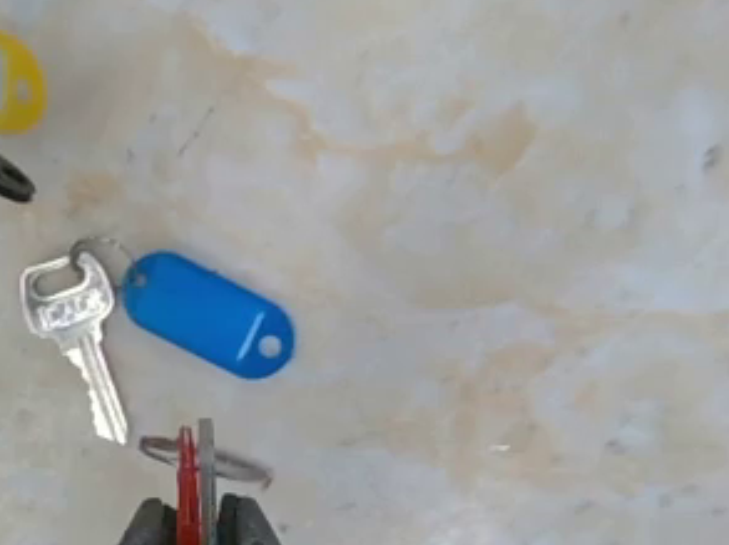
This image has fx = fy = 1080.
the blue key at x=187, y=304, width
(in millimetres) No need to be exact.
about 22mm
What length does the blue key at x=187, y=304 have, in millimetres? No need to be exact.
about 49mm
